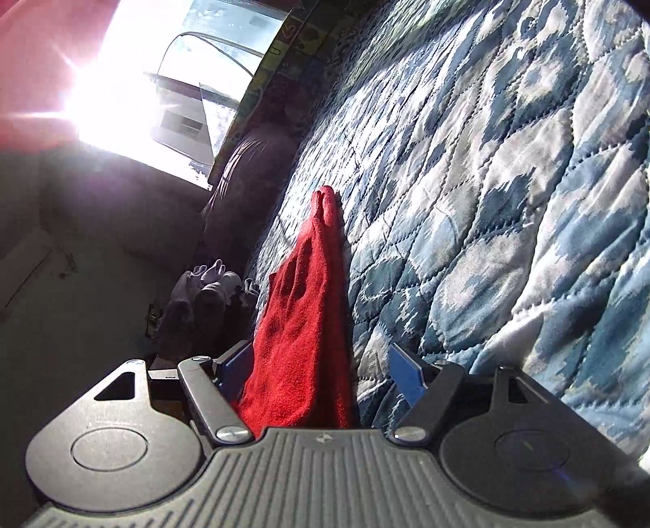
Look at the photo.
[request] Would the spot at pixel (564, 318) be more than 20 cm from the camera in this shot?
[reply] No.
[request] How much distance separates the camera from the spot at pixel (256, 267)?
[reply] 37.4 in.
